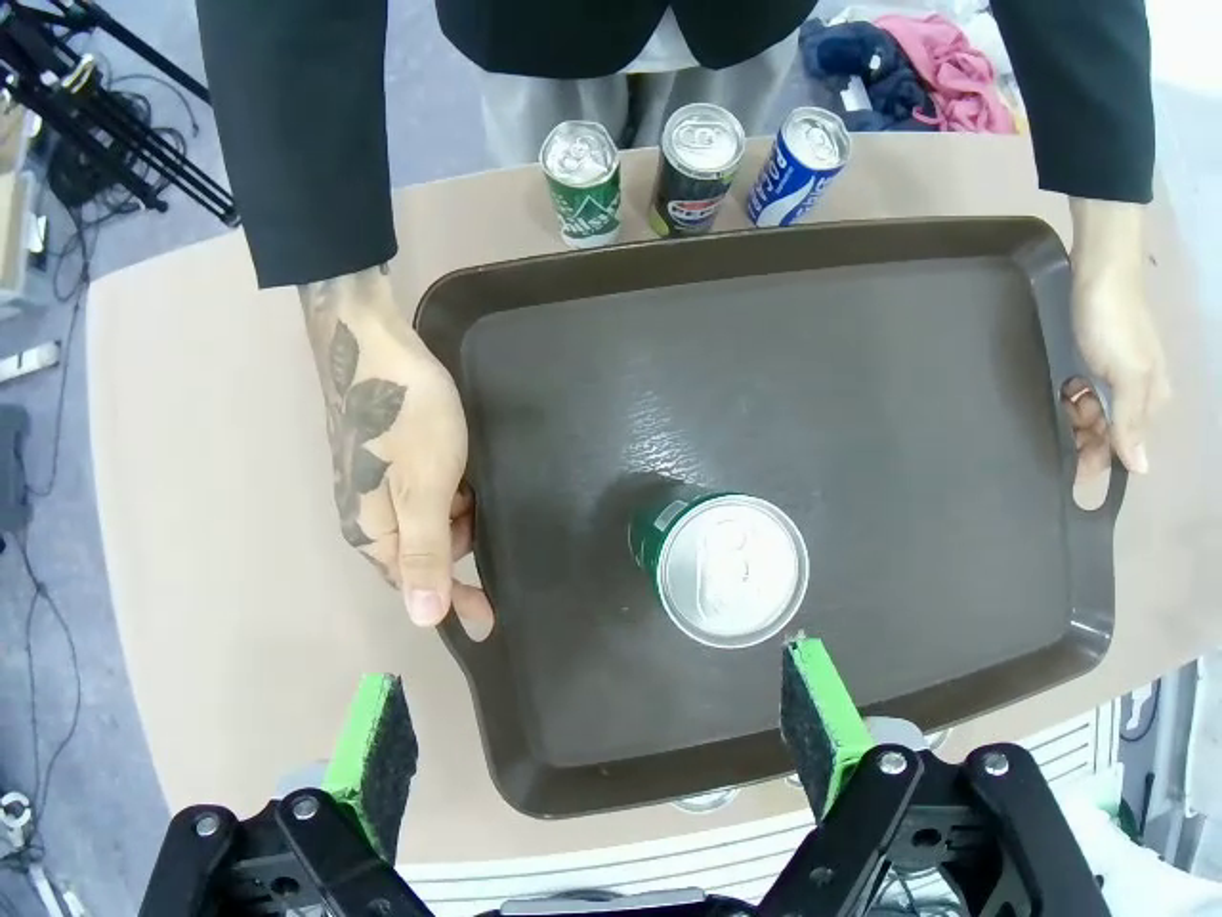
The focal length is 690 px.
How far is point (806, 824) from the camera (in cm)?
69.6
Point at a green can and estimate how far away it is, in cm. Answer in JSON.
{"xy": [579, 157], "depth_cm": 42.2}
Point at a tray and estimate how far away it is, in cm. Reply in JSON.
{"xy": [854, 373], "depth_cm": 36.9}
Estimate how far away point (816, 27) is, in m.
1.344
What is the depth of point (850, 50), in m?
1.266
